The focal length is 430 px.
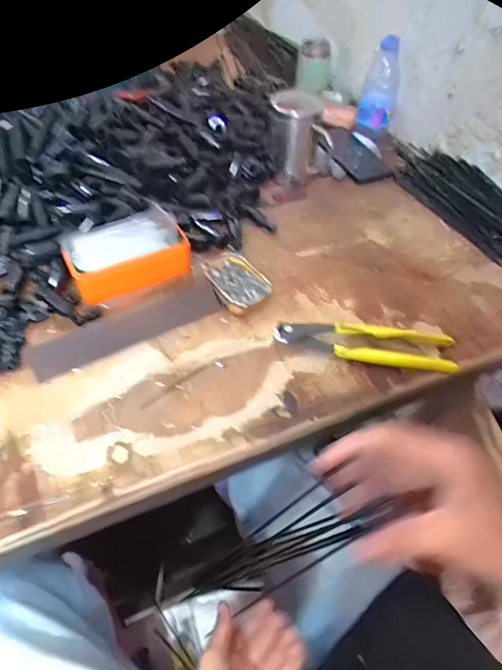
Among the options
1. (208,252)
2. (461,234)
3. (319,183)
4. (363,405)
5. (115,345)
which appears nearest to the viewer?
(363,405)

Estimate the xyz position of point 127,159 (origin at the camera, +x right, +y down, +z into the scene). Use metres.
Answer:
(-0.182, -0.260, 0.637)

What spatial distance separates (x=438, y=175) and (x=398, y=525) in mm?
668

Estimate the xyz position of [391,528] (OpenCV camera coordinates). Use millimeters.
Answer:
(81, 111, 248)

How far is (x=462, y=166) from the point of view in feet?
2.41

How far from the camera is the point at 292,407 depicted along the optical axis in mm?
452

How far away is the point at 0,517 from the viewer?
369 millimetres

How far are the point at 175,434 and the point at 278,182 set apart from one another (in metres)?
0.48

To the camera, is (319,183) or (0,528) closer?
(0,528)

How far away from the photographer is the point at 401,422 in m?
0.25

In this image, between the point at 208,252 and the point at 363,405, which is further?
the point at 208,252

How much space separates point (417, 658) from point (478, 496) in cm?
26.1

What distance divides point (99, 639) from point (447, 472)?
399mm

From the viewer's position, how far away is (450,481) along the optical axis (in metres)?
0.25

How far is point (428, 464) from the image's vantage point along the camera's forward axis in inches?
9.94

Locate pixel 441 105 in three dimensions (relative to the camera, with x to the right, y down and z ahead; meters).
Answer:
(0.323, -0.389, 0.728)

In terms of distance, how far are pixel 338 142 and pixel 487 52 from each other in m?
0.28

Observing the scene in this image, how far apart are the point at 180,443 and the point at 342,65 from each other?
0.90 m

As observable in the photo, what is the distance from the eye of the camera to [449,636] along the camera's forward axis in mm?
401

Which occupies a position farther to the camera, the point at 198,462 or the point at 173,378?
the point at 173,378

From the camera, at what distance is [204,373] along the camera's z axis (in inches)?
18.91

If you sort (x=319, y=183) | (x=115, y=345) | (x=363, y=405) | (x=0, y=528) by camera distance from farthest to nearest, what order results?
(x=319, y=183), (x=115, y=345), (x=363, y=405), (x=0, y=528)

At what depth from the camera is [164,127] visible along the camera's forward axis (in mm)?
728
